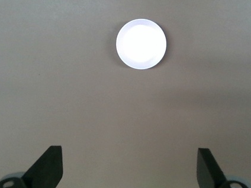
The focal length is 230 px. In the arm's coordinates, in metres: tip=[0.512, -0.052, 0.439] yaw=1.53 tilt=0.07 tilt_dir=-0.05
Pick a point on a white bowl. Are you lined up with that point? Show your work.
White bowl: at (141, 44)
Going straight down, the gripper lands at: (140, 71)
Offset right in the image ≈ 0.002 m
Offset up in the image ≈ 0.069 m
Image right, in the arm's axes = (cos(yaw), sin(yaw)) = (cos(1.53), sin(1.53)) = (0.041, 0.999)
Image up, in the arm's axes = (-sin(yaw), cos(yaw)) = (-0.999, 0.041)
Move = offset right × image right + offset up × image up = 0.002 × (0.041, 0.999) + 0.069 × (-0.999, 0.041) = (-0.069, 0.005) m
New position = tip + move = (0.512, -0.052) + (-0.069, 0.005) = (0.443, -0.047) m
Length of the move = √((-0.069)² + 0.005²) = 0.069 m
Lined up (within 0.02 m)? 0.069 ≥ 0.02, so no
